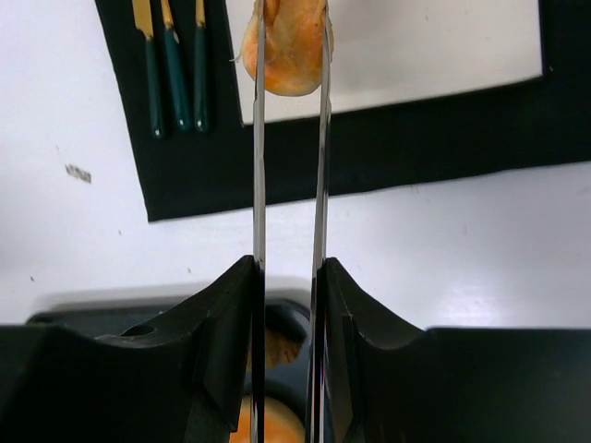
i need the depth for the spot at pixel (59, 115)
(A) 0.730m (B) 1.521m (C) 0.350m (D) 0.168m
(C)

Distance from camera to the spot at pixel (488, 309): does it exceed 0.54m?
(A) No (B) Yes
(A)

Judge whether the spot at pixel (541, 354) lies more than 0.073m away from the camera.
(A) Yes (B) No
(B)

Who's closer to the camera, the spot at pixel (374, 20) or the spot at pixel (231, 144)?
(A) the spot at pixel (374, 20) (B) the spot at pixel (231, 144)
(A)

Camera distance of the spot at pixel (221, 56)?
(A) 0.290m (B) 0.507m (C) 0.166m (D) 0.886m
(A)

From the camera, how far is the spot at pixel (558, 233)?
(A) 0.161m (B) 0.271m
(B)

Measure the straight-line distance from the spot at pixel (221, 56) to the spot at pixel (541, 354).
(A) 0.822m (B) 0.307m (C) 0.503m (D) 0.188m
(B)

